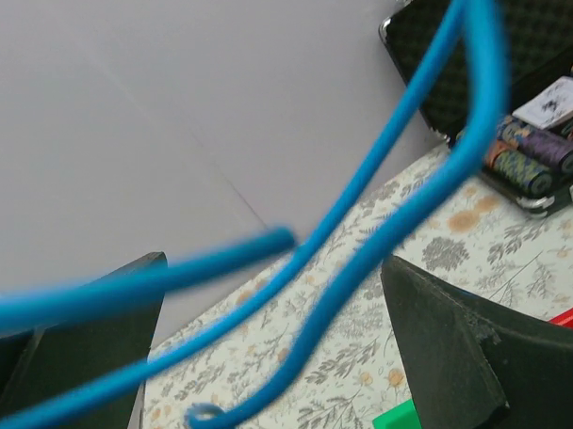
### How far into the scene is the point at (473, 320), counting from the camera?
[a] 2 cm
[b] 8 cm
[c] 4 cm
b

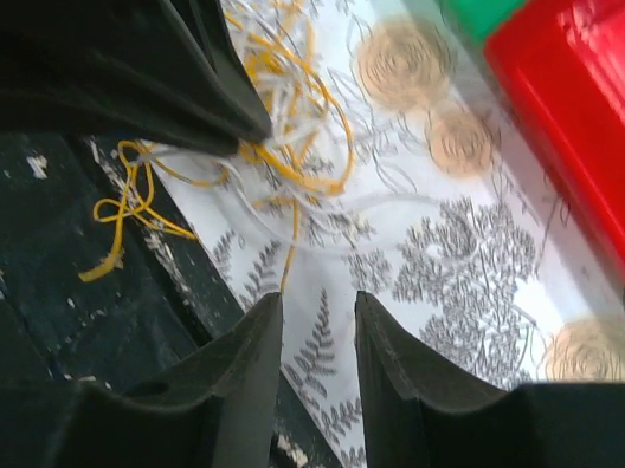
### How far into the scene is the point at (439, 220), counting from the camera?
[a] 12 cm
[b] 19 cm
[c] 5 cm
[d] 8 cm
b

